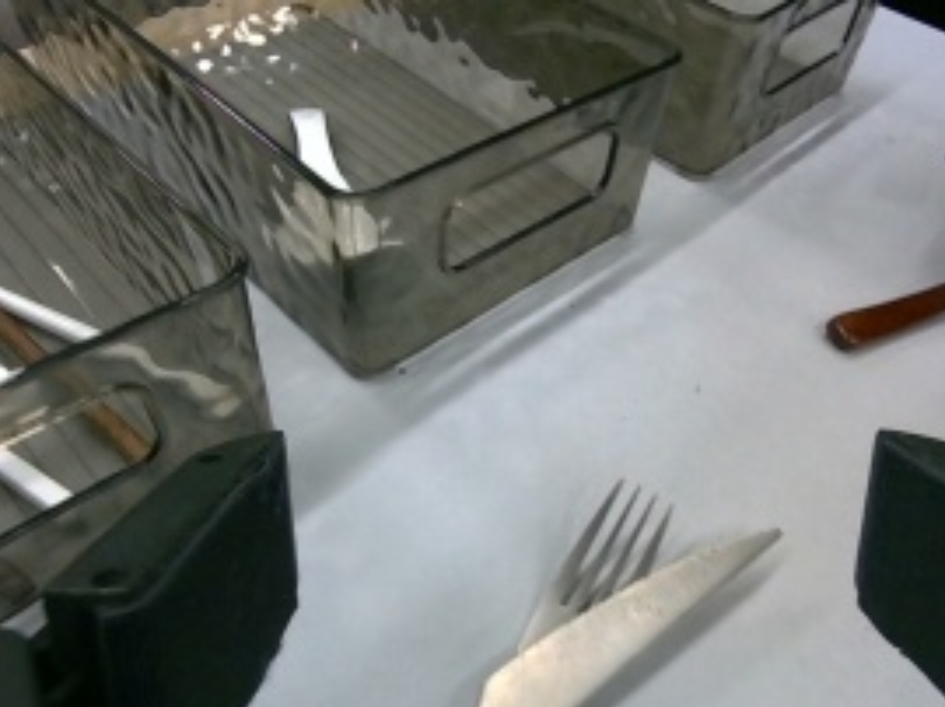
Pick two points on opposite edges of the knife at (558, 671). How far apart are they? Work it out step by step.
True size: about 1.8 cm
Endpoints: (536, 644), (582, 701)
Apparent size = sqrt((582 - 536)^2 + (701 - 644)^2) = 73 px
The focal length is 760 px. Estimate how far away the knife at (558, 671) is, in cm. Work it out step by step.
Depth = focal length * true size / apparent size = 760 * 1.8 / 73 = 18.7 cm
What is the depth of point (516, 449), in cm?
25.2
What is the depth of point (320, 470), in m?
0.24
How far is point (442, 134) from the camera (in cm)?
36.0
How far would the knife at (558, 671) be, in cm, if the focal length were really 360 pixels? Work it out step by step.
Depth = focal length * true size / apparent size = 360 * 1.8 / 73 = 8.9 cm
